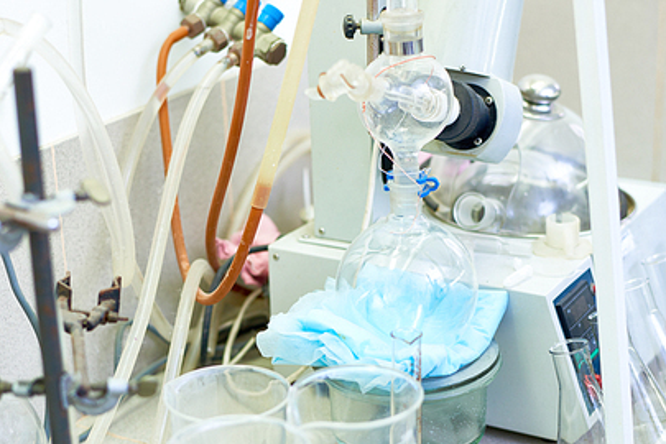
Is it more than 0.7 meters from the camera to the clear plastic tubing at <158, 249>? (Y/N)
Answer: Y
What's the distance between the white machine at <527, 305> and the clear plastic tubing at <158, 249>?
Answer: Estimated: 0.43 meters.
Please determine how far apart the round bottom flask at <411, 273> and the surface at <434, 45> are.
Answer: roughly 0.28 meters
